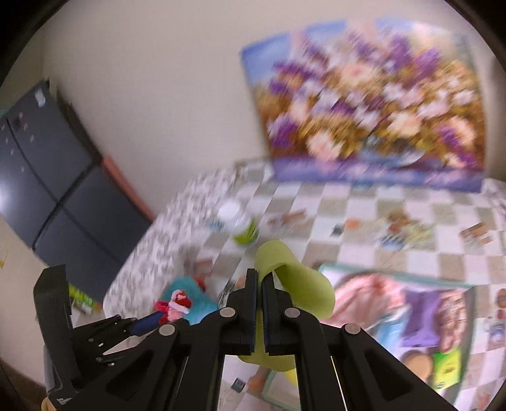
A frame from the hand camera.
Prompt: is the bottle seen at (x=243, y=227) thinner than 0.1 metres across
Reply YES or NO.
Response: YES

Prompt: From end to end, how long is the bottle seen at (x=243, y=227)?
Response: Around 10.5 centimetres long.

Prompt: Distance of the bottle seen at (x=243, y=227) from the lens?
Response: 38.5 centimetres or so.

